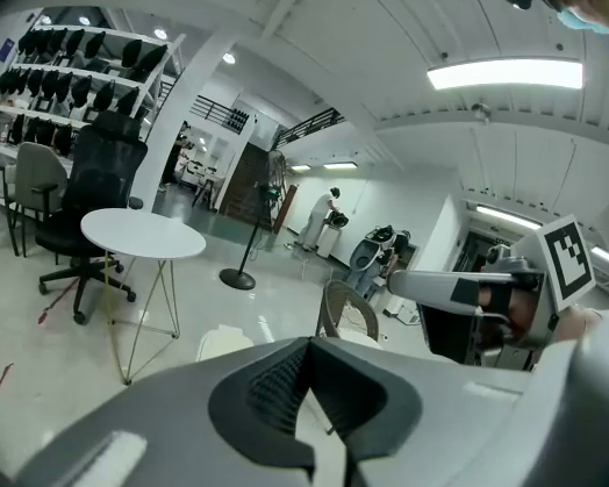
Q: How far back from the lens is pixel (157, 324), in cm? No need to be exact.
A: 86 cm
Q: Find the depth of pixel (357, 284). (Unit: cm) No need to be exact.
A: 230 cm
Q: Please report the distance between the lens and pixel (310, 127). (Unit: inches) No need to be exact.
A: 209 in
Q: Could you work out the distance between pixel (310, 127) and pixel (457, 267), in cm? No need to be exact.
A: 633 cm
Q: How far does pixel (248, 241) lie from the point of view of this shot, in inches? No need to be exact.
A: 103 in
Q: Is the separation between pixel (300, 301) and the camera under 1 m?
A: No
